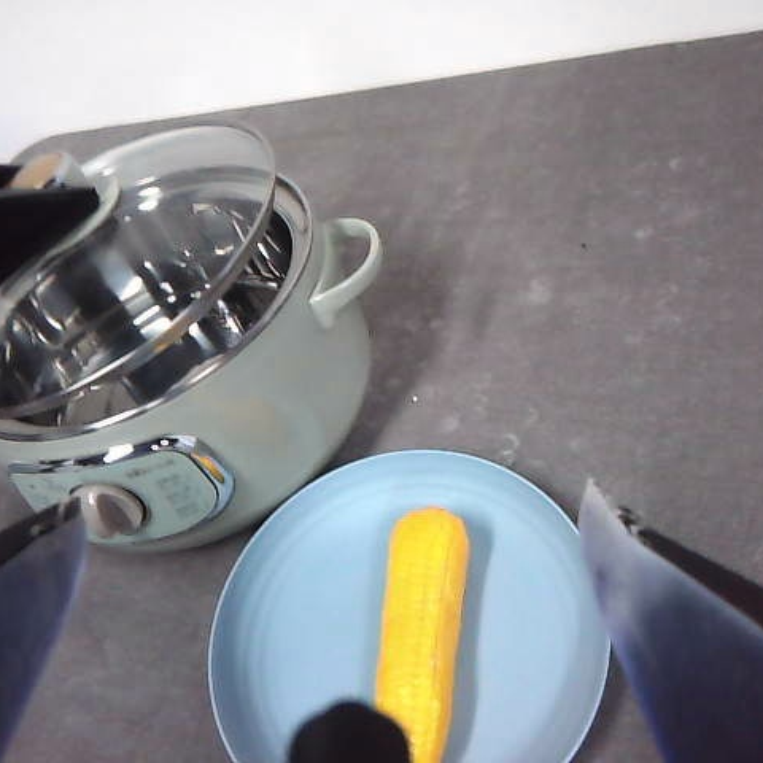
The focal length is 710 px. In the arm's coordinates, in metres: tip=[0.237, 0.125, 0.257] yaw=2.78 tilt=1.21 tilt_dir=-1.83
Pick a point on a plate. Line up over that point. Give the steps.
Plate: pixel (278, 636)
Going straight down, the gripper lands: below the image
Offset right in the image ≈ -0.098 m
Offset up in the image ≈ 0.109 m
Image right, in the arm's axes = (cos(yaw), sin(yaw)) = (cos(2.78), sin(2.78)) = (-0.935, 0.354)
Image up, in the arm's axes = (-sin(yaw), cos(yaw)) = (-0.354, -0.935)
Move = offset right × image right + offset up × image up = -0.098 × (-0.935, 0.354) + 0.109 × (-0.354, -0.935) = (0.053, -0.137) m
New position = tip + move = (0.237, 0.125) + (0.053, -0.137) = (0.290, -0.012) m
Length of the move = √(0.053² + (-0.137)²) = 0.147 m
Lined up before moving (within 0.02 m)? 0.147 ≥ 0.02, so no
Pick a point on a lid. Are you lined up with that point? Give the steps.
Lid: pixel (104, 271)
Going straight down, the gripper lands: below the image
Offset right in the image ≈ -0.206 m
Offset up in the image ≈ 0.343 m
Image right, in the arm's axes = (cos(yaw), sin(yaw)) = (cos(2.78), sin(2.78)) = (-0.935, 0.354)
Image up, in the arm's axes = (-sin(yaw), cos(yaw)) = (-0.354, -0.935)
Move = offset right × image right + offset up × image up = -0.206 × (-0.935, 0.354) + 0.343 × (-0.354, -0.935) = (0.071, -0.394) m
New position = tip + move = (0.237, 0.125) + (0.071, -0.394) = (0.308, -0.269) m
Length of the move = √(0.071² + (-0.394)²) = 0.400 m
Lined up (within 0.02 m)? 0.400 ≥ 0.02, so no
